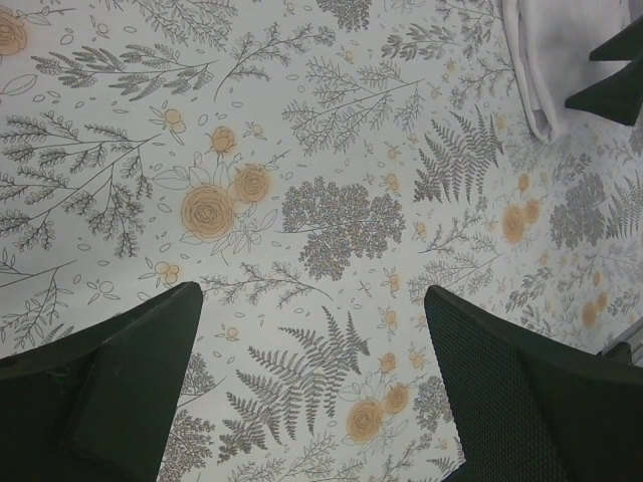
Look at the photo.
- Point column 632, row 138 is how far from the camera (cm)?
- About 62.0 cm
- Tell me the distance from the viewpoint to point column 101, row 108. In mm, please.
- About 255 mm
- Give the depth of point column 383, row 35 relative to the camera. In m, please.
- About 0.369 m
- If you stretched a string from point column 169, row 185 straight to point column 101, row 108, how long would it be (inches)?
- About 2.5 in
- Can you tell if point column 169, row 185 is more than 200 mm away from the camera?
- Yes
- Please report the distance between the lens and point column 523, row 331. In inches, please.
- About 3.8 in
